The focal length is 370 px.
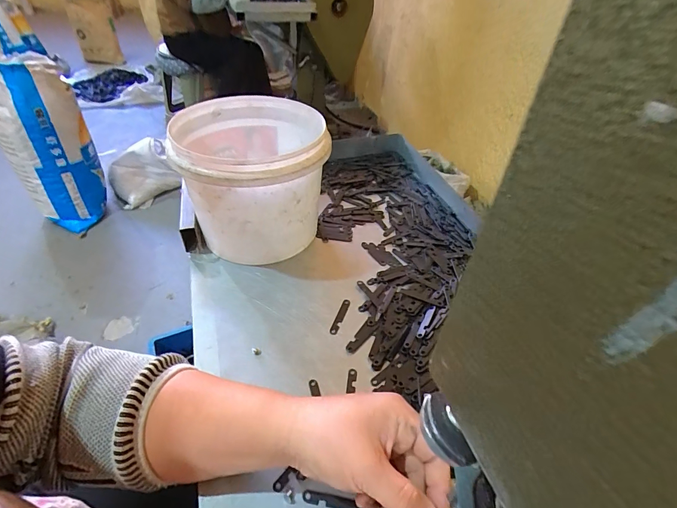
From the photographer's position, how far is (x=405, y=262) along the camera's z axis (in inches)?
19.65

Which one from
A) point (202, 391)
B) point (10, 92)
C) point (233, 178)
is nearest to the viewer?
point (202, 391)

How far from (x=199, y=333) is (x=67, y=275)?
4.691 feet

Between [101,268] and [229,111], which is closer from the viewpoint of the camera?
[229,111]

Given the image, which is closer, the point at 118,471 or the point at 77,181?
the point at 118,471

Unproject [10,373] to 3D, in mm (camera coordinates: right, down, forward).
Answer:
(-221, 81, 247)

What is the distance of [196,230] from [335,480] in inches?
14.07

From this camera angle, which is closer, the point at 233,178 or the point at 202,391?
the point at 202,391

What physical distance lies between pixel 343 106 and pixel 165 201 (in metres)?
1.474

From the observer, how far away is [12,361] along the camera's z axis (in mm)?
254

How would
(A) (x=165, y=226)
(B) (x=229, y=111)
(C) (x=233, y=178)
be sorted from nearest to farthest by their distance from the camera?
(C) (x=233, y=178) < (B) (x=229, y=111) < (A) (x=165, y=226)

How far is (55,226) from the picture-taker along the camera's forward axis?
5.397ft

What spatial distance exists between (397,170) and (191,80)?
81.12 inches

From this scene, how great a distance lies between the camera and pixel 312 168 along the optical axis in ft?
1.350

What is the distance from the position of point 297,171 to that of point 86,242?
5.541 feet

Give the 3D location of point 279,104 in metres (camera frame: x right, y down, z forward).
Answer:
(-0.081, -0.207, 0.508)

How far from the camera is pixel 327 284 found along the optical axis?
46.3 cm

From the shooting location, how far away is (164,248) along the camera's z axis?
1729mm

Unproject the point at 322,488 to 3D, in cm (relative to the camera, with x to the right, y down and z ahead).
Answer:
(-1.2, 18.8, 29.4)

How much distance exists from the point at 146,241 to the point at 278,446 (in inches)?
68.19

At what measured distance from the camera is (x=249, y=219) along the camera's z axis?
430 mm

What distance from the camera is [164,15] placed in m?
2.018

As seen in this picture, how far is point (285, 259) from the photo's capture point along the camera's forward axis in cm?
48.5
